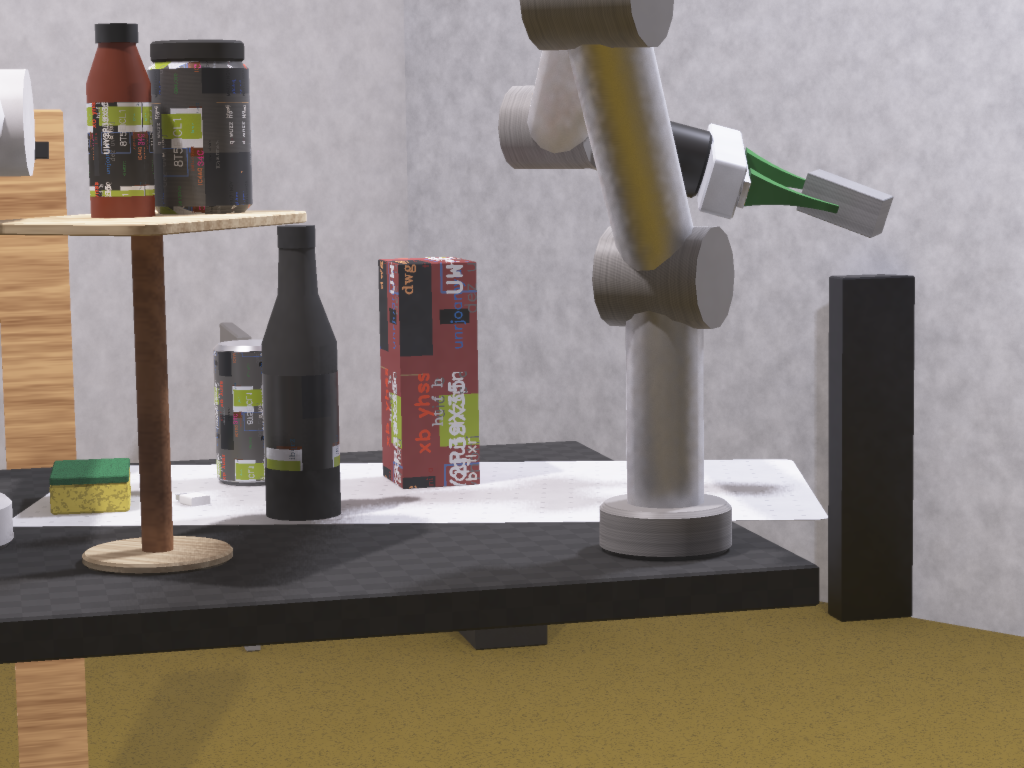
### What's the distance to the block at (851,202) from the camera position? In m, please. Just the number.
1.84

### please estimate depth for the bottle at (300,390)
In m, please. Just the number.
1.68

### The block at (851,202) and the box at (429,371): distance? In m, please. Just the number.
0.39

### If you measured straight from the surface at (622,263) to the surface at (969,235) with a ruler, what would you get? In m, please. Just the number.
3.54

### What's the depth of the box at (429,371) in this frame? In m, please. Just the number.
1.83

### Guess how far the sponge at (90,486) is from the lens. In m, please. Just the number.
1.73

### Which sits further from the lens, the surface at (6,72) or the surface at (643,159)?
surface at (6,72)

